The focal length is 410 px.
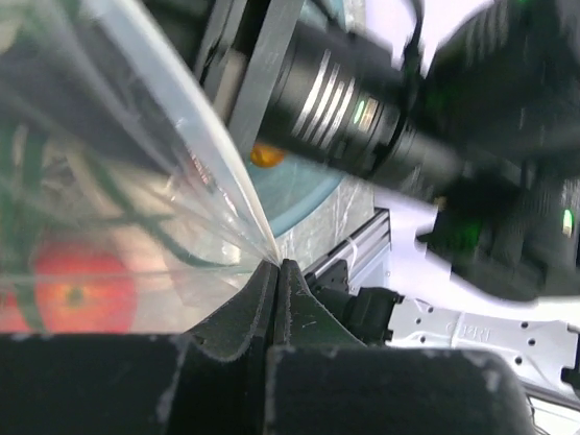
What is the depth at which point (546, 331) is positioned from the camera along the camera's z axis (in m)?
0.387

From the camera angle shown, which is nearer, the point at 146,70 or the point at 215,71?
the point at 215,71

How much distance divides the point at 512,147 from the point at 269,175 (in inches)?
14.79

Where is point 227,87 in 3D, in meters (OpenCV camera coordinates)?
(-0.021, -0.045, 0.140)

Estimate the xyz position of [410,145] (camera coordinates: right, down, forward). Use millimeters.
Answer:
(50, -30, 167)

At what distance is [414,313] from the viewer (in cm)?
48.8

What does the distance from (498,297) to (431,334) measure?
0.954ft

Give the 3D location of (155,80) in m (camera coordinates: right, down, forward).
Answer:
(-0.051, -0.052, 0.157)

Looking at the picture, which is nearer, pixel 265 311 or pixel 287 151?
pixel 265 311

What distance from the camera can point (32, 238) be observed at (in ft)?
0.943

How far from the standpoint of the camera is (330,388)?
3.1 cm

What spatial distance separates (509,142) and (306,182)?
1.420 feet

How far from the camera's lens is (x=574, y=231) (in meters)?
0.183

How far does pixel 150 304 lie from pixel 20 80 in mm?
180

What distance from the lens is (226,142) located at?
0.144 metres

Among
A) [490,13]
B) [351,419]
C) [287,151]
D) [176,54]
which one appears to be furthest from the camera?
[287,151]

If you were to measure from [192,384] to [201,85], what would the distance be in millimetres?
123

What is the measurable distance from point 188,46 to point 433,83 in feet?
0.296

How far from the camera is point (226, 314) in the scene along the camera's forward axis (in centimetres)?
9.2

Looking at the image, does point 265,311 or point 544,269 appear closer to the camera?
point 265,311

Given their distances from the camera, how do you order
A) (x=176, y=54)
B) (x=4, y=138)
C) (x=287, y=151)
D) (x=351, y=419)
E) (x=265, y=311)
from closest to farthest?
(x=351, y=419) → (x=265, y=311) → (x=176, y=54) → (x=287, y=151) → (x=4, y=138)

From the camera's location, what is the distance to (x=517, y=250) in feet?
0.574

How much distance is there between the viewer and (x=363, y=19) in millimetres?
649
